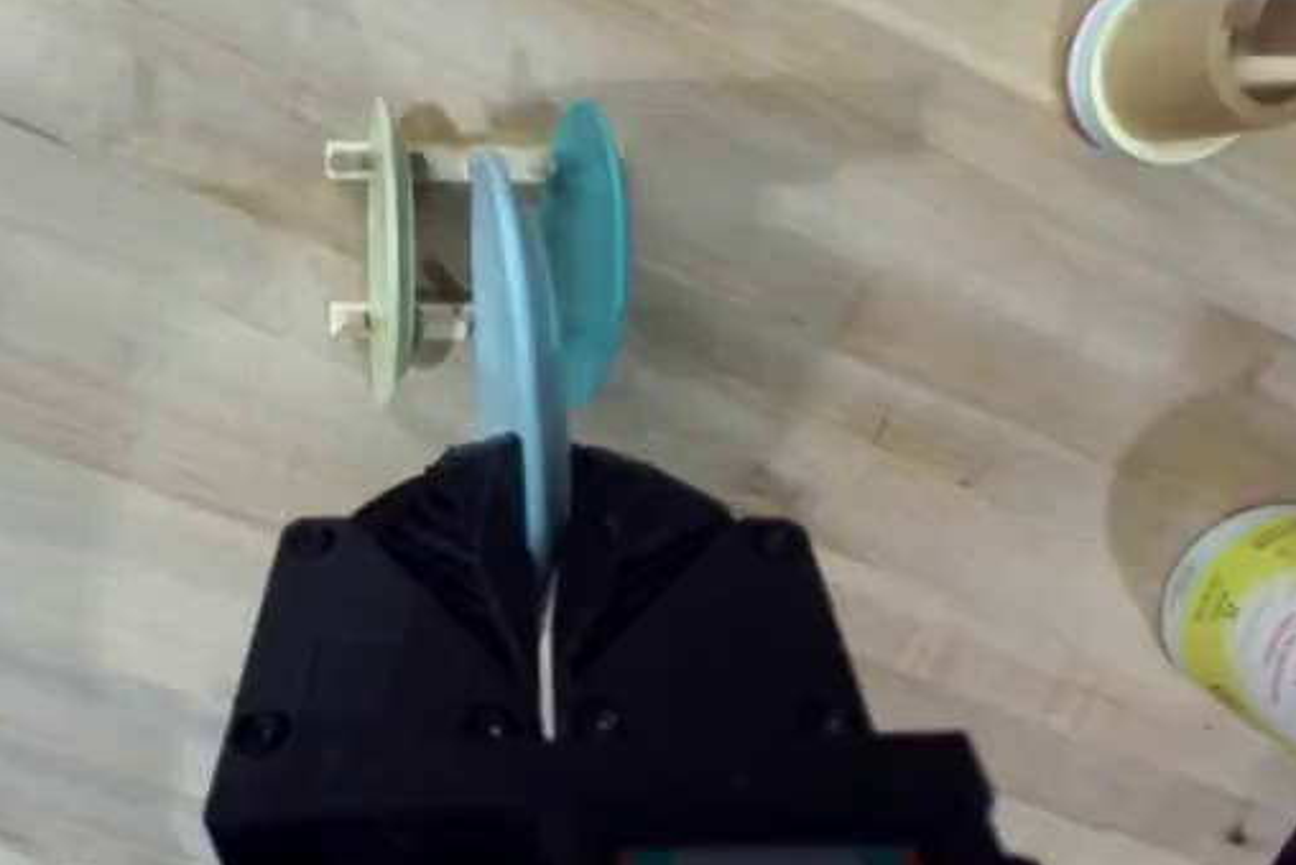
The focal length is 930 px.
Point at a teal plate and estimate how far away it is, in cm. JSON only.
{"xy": [593, 223], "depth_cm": 33.5}
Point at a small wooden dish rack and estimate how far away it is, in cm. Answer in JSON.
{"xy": [437, 151], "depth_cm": 39.4}
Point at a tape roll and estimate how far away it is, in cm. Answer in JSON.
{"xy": [1164, 57], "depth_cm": 36.7}
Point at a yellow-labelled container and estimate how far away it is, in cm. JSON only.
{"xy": [1266, 631], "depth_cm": 41.6}
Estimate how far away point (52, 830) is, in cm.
47.0
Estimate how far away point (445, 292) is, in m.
0.418
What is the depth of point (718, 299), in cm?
43.0
